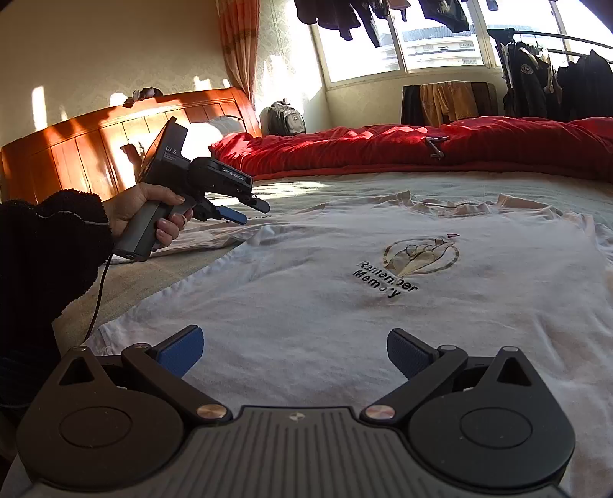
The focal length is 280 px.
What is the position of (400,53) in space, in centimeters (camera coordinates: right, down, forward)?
(89.4, -181.0, 184.6)

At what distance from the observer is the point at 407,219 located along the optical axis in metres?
0.373

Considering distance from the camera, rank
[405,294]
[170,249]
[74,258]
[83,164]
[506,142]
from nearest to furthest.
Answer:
1. [405,294]
2. [74,258]
3. [170,249]
4. [506,142]
5. [83,164]

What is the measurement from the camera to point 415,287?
0.222 m

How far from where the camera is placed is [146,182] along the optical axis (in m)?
0.305

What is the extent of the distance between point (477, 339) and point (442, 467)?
14.4 centimetres

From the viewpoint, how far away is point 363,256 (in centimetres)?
29.3

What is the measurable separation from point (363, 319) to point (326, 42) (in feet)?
9.732

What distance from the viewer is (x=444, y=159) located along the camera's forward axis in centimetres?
66.5

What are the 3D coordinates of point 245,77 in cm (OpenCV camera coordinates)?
(-33.0, -119.4, 153.7)

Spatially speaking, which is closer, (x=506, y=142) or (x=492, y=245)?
(x=492, y=245)

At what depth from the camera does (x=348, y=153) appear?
0.856 m

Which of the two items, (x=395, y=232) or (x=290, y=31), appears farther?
(x=290, y=31)

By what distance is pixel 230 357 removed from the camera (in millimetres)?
194

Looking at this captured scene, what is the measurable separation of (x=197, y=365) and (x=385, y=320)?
0.142 m

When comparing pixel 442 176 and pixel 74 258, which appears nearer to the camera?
pixel 74 258

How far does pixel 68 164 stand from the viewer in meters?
0.863

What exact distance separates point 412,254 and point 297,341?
153mm

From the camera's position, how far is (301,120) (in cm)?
195.5

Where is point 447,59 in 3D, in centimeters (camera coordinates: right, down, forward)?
(126.5, -170.7, 168.5)

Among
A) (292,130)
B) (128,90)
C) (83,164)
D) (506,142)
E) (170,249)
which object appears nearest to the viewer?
(170,249)

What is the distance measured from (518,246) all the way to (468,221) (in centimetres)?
9.3

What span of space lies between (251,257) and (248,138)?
1.193 m
